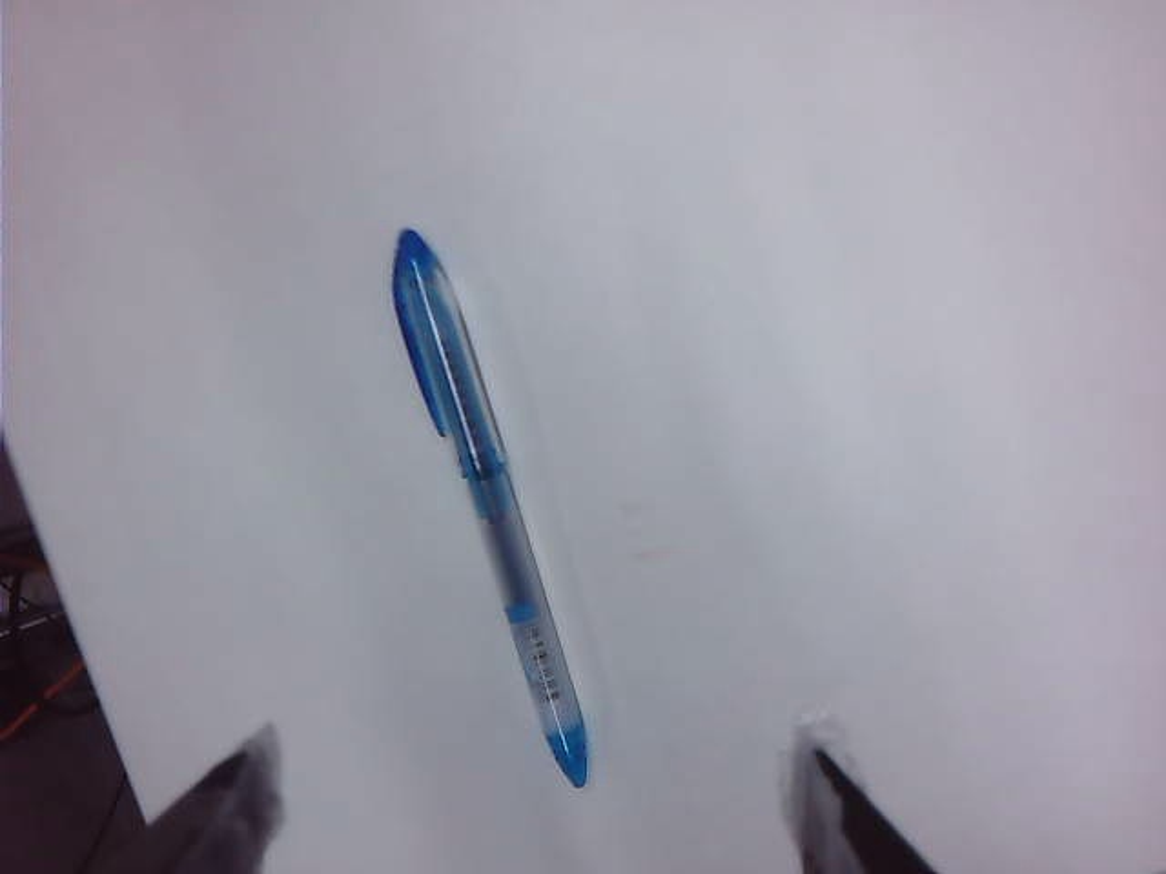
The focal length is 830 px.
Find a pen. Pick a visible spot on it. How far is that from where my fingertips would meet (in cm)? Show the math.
Where the fingertips would meet: at (516, 756), depth ≈ 9.6 cm
Pen: at (490, 501), depth ≈ 22.0 cm
Forward = object depth - fingertip depth = 22.0 - 9.6 = 12.4 cm
Right of the fingertips ≈ -1.8 cm
Down from the fingertips ≈ -1.9 cm
Straight-line distance = √(forward² + right² + down²) = √(12.4² + (-1.8)² + (-1.9)²) = 12.7 cm
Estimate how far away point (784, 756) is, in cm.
22.7
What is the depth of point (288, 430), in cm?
23.0
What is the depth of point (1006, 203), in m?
0.218
